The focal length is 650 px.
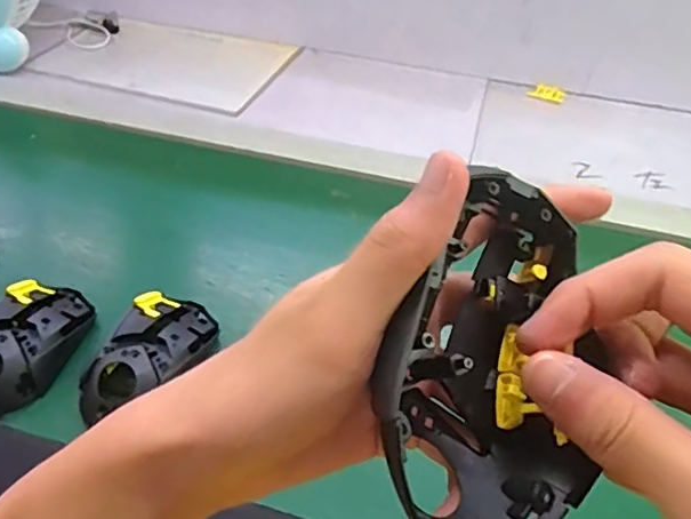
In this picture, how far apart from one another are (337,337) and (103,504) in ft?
0.31

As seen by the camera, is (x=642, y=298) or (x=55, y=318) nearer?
(x=642, y=298)

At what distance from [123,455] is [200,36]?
838 millimetres

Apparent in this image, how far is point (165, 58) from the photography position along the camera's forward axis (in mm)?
863

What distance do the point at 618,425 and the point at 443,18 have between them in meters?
0.77

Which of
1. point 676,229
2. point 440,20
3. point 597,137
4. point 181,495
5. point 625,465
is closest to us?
point 625,465

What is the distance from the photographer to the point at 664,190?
690mm

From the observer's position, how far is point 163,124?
72.0cm

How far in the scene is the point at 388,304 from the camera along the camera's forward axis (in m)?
0.18

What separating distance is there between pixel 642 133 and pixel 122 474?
2.390 feet

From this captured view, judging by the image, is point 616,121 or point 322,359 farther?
point 616,121

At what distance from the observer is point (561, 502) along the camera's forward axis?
0.634 ft

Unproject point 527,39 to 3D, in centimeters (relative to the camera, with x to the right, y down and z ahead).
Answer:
(22.7, -27.6, 83.3)

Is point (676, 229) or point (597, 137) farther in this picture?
point (597, 137)

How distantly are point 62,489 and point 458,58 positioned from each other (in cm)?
78.7

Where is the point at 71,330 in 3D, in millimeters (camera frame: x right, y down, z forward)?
(-199, 52, 460)

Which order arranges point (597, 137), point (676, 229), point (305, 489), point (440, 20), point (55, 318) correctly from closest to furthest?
point (305, 489) < point (55, 318) < point (676, 229) < point (597, 137) < point (440, 20)

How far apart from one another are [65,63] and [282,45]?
29.8 centimetres

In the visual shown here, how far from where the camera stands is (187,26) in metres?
0.95

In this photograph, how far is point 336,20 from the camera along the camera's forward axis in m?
0.91

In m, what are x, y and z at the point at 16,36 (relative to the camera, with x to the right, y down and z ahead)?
(-0.414, -0.281, 0.791)

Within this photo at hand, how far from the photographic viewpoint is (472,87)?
85.7 centimetres

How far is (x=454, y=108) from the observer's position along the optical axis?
2.639 feet
